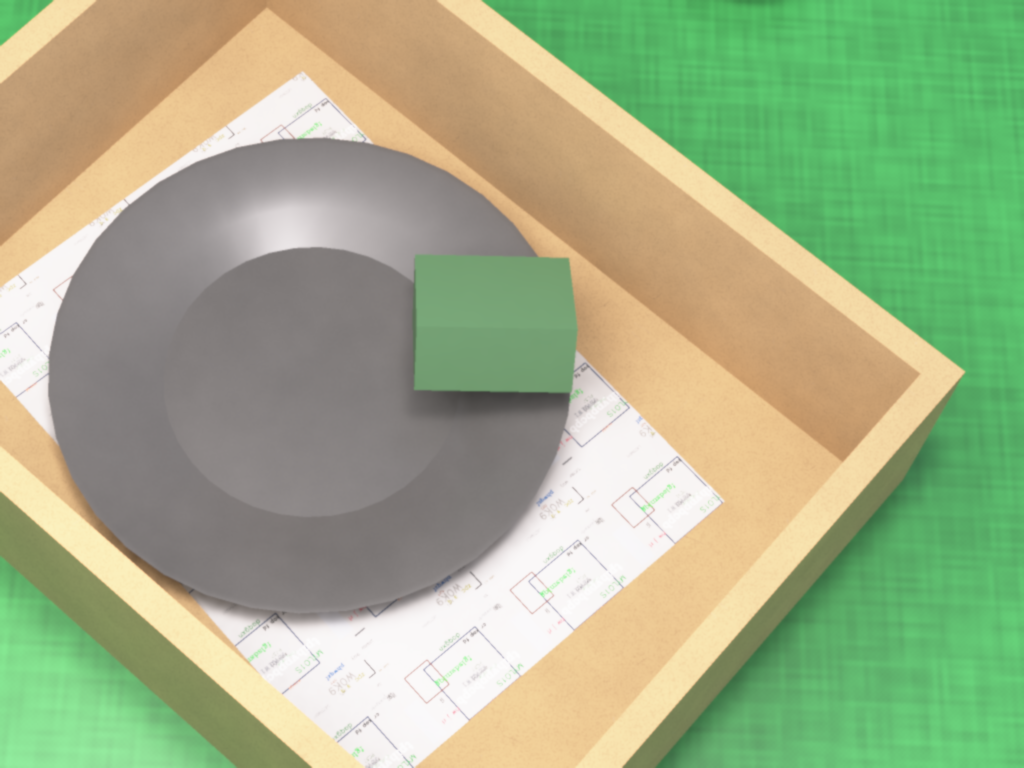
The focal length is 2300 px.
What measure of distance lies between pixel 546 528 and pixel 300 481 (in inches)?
4.42

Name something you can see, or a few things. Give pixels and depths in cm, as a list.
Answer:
- plate [289,380]: 105.1 cm

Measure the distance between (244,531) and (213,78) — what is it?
0.785ft

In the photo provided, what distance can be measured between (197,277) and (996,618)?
39.6cm

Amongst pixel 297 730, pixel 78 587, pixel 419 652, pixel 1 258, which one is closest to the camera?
pixel 297 730

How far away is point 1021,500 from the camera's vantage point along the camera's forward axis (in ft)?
3.464

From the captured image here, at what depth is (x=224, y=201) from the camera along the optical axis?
107.6 centimetres

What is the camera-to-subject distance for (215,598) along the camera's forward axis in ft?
3.314

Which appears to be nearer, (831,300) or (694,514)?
(831,300)

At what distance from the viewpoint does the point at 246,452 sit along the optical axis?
1.035 m

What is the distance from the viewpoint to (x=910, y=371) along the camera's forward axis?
37.41 inches

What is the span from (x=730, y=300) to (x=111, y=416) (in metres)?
0.281

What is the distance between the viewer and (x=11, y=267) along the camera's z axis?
3.511 ft

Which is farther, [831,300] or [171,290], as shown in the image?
[171,290]

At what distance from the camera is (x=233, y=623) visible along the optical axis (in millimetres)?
1006

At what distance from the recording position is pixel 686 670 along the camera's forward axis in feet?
2.912

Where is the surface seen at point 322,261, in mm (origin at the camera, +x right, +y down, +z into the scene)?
(-89, -57, 1076)

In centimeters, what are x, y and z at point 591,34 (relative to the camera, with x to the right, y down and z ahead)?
(4.0, -17.4, 114.5)
